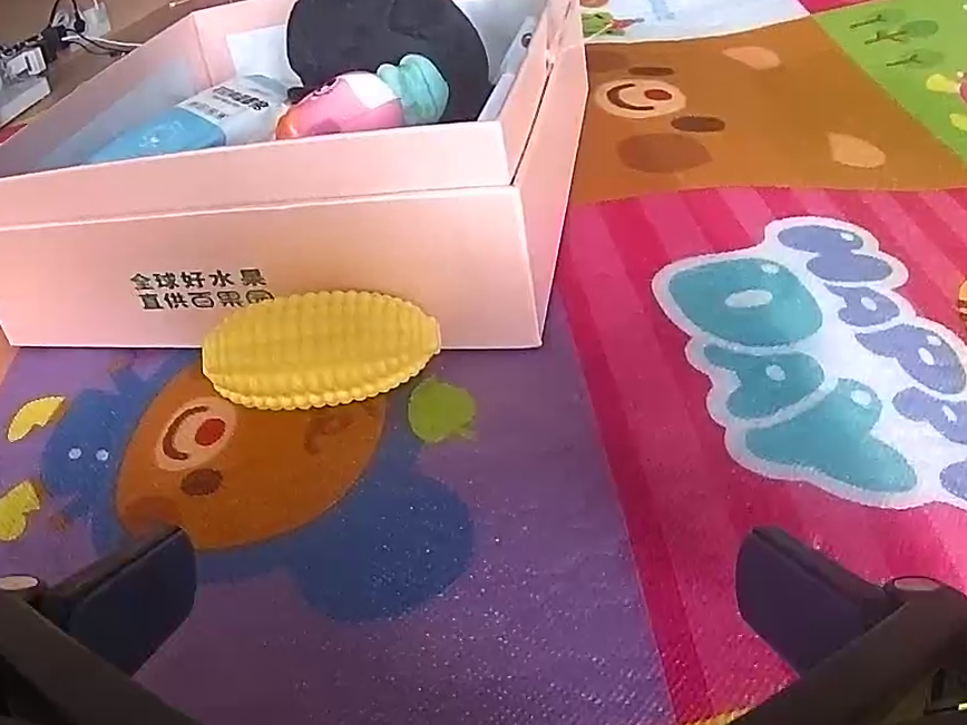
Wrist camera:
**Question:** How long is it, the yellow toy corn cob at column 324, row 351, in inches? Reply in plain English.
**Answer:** The estimated length of the yellow toy corn cob at column 324, row 351 is 2.6 in.

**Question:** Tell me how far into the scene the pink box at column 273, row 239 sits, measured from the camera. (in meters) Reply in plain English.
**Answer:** The estimated depth of the pink box at column 273, row 239 from the camera is 0.220 m.

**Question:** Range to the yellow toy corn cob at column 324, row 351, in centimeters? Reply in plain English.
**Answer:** The camera sees the yellow toy corn cob at column 324, row 351 at a depth of 21.1 cm.

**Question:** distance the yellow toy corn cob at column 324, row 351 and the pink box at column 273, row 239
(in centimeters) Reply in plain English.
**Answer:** The real-world distance between the yellow toy corn cob at column 324, row 351 and the pink box at column 273, row 239 is approximately 3.5 cm.

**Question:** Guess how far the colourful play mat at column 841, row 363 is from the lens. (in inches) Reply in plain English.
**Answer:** From where the picture was taken, the colourful play mat at column 841, row 363 is about 8.0 in away.

